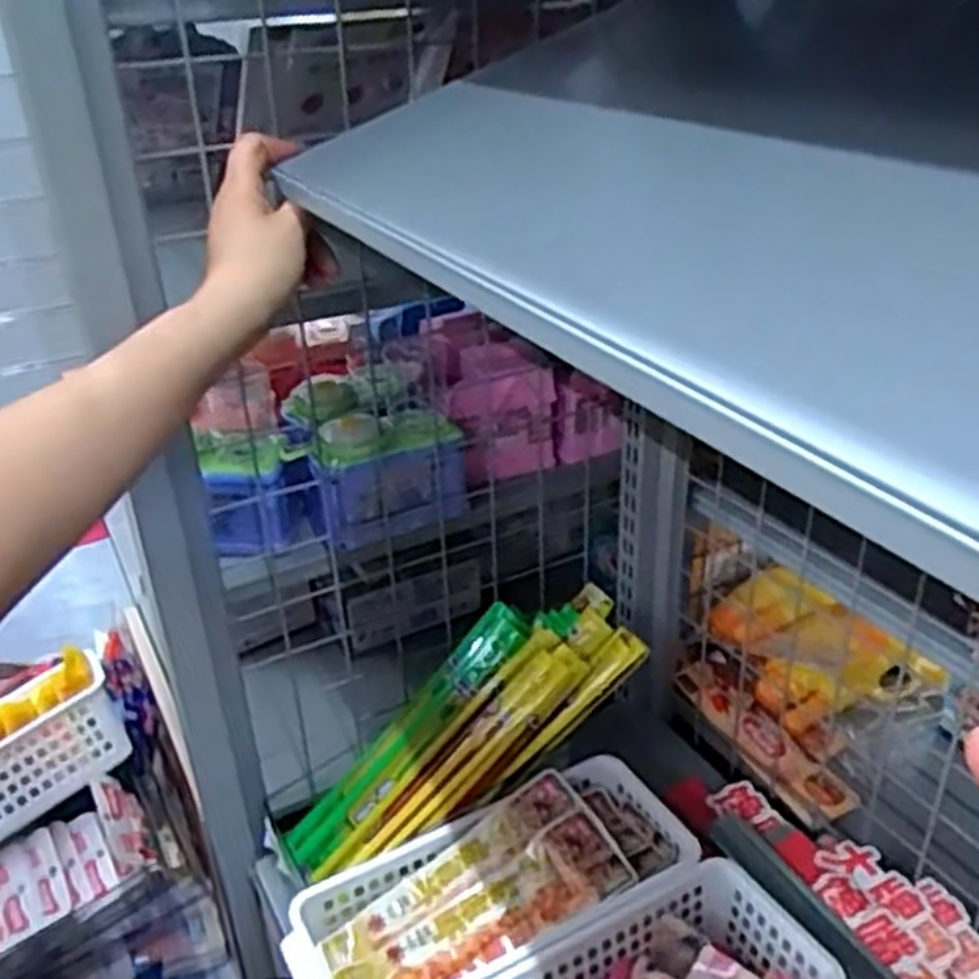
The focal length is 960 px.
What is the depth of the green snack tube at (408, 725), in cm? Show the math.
Edges: (523, 614), (296, 867)
Real size ≈ 28.1 cm
Size in the image = √((523 - 296)² + (867 - 614)²) = 340 px
Depth = focal length × real size / size in the image = 960 × 28.1 / 340 = 79.3 cm
